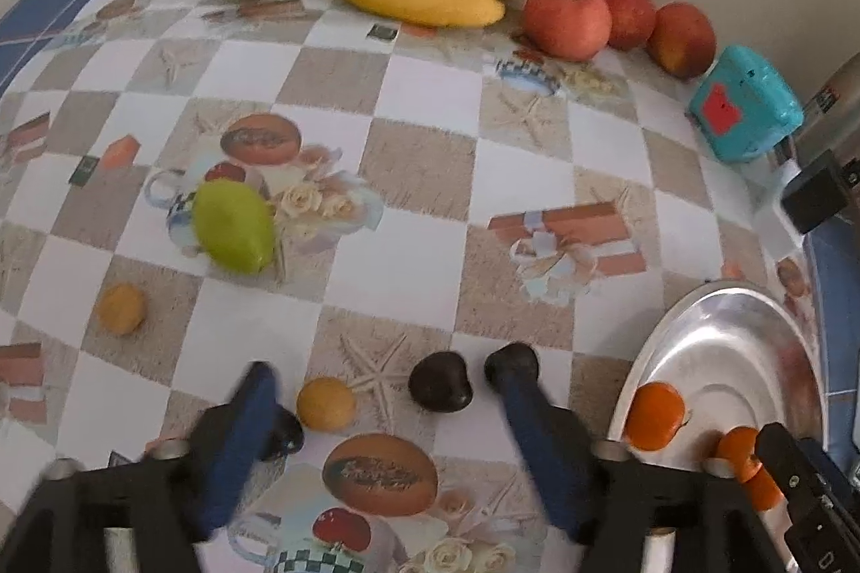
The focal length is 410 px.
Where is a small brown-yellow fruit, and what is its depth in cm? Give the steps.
Location: (325, 402)
Opposite edges: (296, 404), (355, 404)
Size in pixels = 355 - 296 = 59 px
Actual size ≈ 2.5 cm
Depth = focal length × actual size / size in pixels = 410 × 2.5 / 59 = 17.4 cm
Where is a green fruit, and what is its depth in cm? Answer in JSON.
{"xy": [232, 218], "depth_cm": 18.1}
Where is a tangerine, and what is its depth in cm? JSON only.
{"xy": [658, 408], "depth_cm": 15.6}
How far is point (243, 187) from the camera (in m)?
0.190
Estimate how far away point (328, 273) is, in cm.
20.7
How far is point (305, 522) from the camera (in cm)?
15.7
